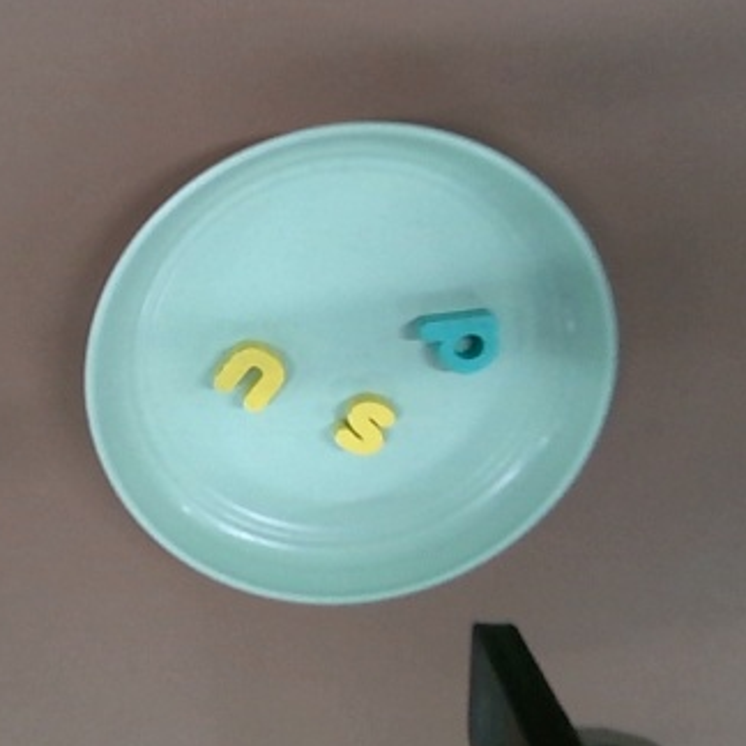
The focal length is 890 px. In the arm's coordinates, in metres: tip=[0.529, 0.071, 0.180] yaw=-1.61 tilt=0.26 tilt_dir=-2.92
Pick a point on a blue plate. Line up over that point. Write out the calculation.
Blue plate: pixel (339, 233)
Spot straight below the gripper: (205, 299)
Gap right in the picture ≈ 0.050 m
Gap up in the picture ≈ 0.024 m
Picture right, in the arm's axes = (cos(yaw), sin(yaw)) = (cos(-1.61), sin(-1.61)) = (-0.039, -0.999)
Picture up, in the arm's axes = (-sin(yaw), cos(yaw)) = (0.999, -0.039)
Move = gap right × picture right + gap up × picture up = 0.050 × (-0.039, -0.999) + 0.024 × (0.999, -0.039) = (0.022, -0.051) m
Goal = tip + move = (0.529, 0.071) + (0.022, -0.051) = (0.551, 0.020) m
Distance to move = √(0.022² + (-0.051)²) = 0.056 m
Lined up to begin with (within 0.02 m)? 0.056 ≥ 0.02, so no
